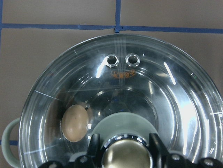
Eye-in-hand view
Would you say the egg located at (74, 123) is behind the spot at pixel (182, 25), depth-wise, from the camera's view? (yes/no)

No.

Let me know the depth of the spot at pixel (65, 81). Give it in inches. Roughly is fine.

Its depth is about 8in.

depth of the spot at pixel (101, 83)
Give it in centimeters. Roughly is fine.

Approximately 28cm.

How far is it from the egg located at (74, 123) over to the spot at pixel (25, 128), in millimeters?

The distance is about 71mm.

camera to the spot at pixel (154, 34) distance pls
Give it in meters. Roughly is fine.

Depth: 0.33m.

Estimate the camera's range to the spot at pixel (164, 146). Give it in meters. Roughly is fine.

The depth is 0.13m.

